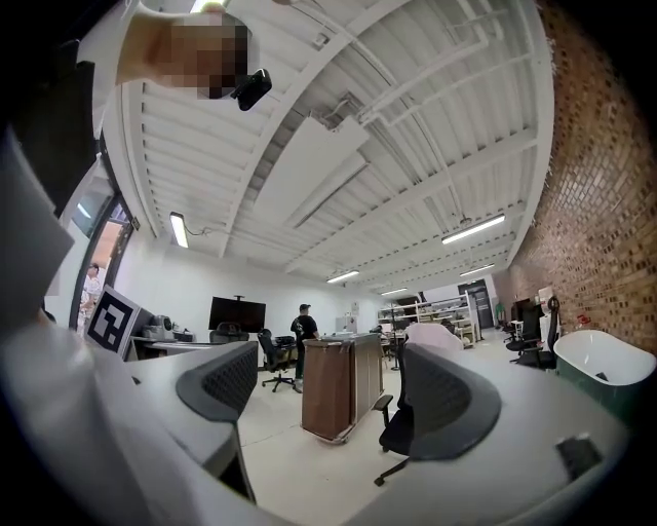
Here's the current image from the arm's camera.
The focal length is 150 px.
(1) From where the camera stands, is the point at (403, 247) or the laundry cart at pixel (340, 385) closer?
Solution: laundry cart at pixel (340, 385)
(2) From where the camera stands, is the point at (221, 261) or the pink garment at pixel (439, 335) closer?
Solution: pink garment at pixel (439, 335)
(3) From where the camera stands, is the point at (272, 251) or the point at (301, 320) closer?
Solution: point at (301, 320)
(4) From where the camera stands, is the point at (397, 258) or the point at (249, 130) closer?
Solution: point at (249, 130)
